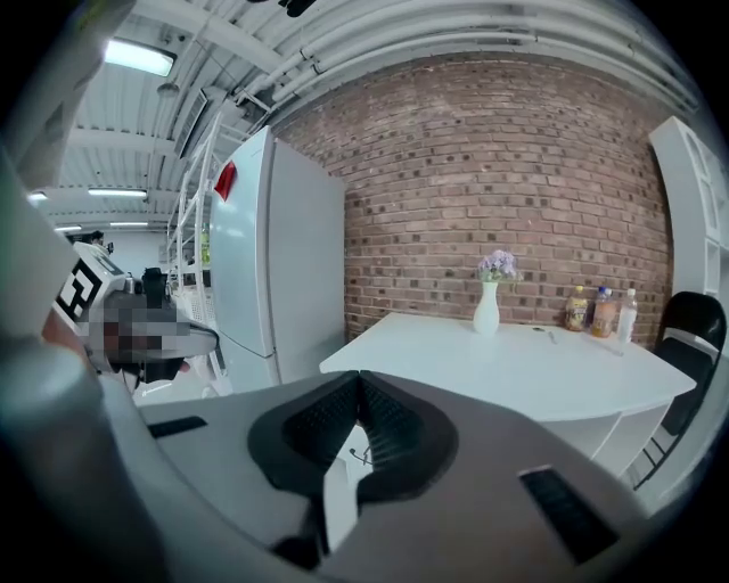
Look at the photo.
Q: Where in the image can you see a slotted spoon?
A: Slotted spoon not visible
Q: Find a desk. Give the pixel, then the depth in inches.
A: (514, 366), 14.1 inches
